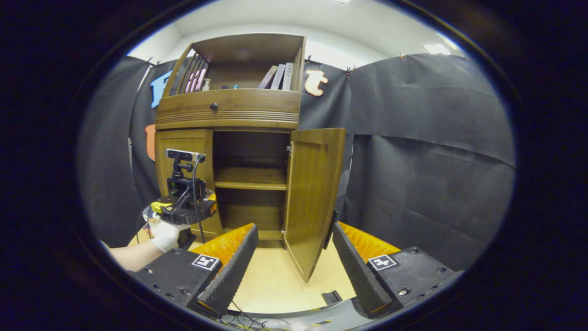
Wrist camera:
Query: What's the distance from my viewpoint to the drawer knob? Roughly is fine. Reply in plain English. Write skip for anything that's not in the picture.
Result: Along the camera's viewing axis, the drawer knob is 38 cm out.
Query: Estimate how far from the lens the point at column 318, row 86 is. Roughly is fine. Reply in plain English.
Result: Seen from the camera, the point at column 318, row 86 lies at a depth of 99 cm.
